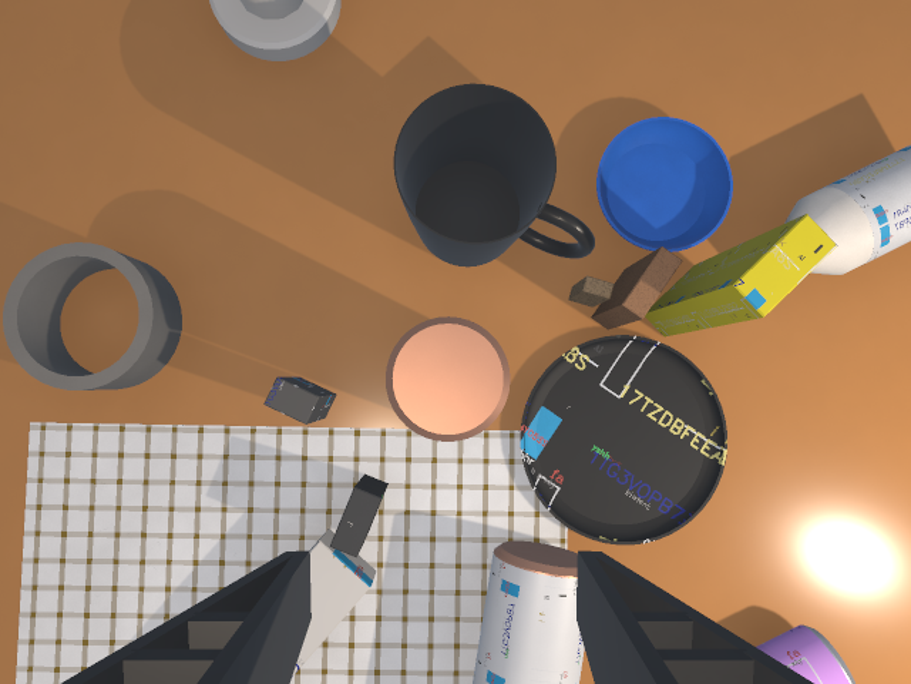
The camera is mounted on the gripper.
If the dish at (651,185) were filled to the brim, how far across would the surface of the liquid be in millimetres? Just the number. 90
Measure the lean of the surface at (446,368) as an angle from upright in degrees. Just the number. 90
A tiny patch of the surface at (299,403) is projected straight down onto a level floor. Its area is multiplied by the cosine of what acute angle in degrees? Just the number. 0
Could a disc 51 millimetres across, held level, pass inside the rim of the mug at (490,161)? Yes
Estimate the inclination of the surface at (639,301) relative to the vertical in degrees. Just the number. 90
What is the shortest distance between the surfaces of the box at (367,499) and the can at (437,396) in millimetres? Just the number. 49
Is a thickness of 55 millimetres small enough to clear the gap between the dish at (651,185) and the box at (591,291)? No
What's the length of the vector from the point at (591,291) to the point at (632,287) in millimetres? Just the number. 34
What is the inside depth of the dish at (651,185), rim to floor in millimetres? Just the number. 19
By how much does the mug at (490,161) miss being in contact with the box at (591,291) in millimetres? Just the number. 12
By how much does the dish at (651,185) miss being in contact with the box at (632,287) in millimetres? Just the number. 12
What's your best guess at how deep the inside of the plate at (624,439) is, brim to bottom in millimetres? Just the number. 8
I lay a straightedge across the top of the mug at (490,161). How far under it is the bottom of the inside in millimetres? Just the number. 107
